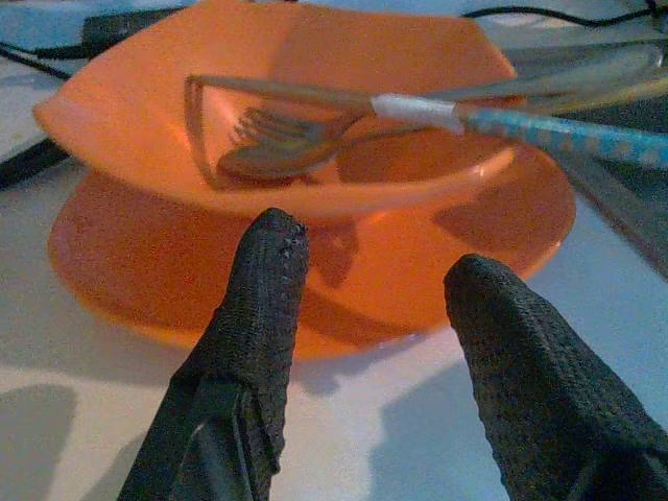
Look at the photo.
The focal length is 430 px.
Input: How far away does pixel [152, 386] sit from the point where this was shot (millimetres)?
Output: It's 147 mm away.
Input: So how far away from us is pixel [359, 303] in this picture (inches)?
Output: Close to 6.3 in.
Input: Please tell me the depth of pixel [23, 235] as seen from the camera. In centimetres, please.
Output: I'd estimate 19.2 cm.
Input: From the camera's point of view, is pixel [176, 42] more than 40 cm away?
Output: No.
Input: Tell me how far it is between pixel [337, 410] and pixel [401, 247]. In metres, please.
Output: I get 0.073 m.
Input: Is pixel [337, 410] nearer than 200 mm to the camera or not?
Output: Yes.
